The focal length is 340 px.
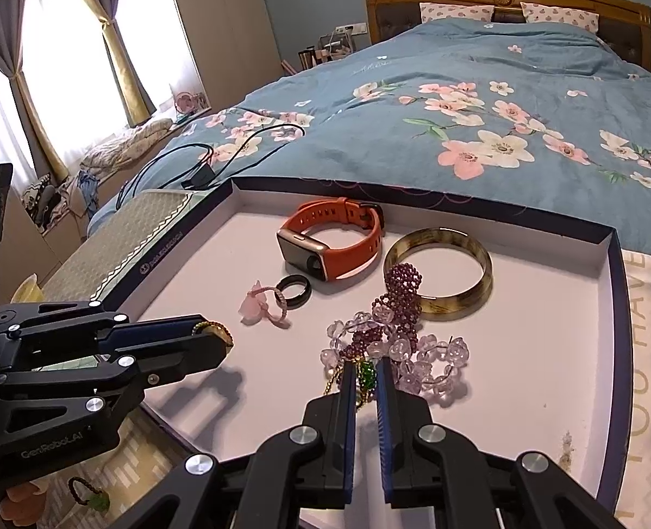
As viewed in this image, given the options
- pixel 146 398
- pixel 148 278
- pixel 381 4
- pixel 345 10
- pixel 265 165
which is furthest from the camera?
pixel 345 10

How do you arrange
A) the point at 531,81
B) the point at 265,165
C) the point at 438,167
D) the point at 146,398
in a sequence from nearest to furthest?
the point at 146,398 → the point at 438,167 → the point at 265,165 → the point at 531,81

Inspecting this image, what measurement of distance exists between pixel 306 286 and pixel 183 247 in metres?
0.125

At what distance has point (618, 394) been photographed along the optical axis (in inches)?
3.39

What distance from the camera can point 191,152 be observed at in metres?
0.795

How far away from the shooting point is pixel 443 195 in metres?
0.194

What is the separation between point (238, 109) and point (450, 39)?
110.9 cm

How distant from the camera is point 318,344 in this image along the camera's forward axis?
6.77 inches

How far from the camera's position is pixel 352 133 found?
48.8 centimetres

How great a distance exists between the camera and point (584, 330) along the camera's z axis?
13.1 cm

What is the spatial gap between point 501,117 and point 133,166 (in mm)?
2077

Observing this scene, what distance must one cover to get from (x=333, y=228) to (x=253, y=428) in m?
0.148

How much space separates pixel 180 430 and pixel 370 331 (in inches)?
4.56

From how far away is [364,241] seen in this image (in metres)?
0.194

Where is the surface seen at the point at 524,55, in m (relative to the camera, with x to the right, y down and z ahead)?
(0.785, -0.897, 1.005)

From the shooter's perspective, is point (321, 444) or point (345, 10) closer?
point (321, 444)

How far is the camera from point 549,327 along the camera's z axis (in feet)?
0.460

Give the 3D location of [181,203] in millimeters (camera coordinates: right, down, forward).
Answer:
(-165, -71, 354)

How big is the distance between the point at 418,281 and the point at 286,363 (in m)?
0.080

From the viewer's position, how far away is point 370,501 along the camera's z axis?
0.353ft

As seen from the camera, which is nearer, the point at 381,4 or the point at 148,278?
the point at 148,278

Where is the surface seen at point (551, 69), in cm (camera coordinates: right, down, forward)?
(81.0, -75.8, 87.6)
